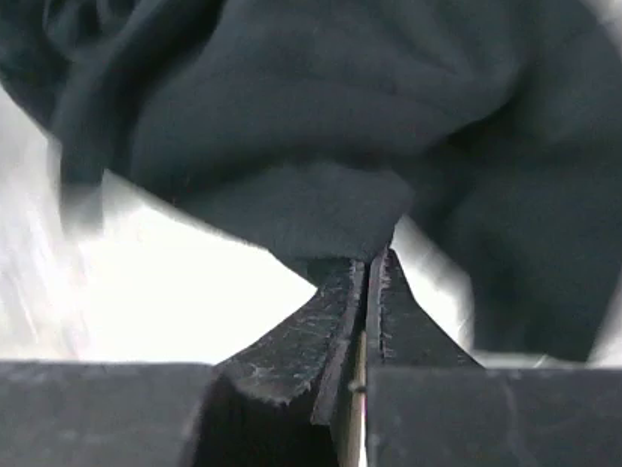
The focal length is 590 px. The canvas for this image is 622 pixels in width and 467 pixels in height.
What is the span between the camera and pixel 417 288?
0.964 feet

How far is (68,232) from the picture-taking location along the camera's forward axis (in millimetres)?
351

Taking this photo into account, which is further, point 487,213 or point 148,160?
point 148,160

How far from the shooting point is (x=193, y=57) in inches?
11.54

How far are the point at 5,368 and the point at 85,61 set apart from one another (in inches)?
12.02

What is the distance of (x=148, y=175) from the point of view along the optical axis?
0.300 meters

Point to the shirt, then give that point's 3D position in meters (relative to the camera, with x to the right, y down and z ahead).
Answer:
[350,73], at (0.018, -0.072, 0.263)

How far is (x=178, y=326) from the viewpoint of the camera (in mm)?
335

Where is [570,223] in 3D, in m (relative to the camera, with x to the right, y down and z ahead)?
(0.121, -0.004, 0.264)

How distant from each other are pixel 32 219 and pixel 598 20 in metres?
0.322

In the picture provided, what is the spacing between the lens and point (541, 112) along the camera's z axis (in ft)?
0.863

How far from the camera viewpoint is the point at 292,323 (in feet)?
0.324

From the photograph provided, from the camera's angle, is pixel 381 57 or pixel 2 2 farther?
pixel 2 2

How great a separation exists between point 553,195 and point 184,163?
0.173 metres

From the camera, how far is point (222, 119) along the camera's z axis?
270 mm

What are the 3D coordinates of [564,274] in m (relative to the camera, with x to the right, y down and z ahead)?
(0.118, 0.020, 0.265)

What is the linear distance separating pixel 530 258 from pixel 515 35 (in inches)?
4.14

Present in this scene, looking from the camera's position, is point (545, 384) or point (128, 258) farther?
point (128, 258)
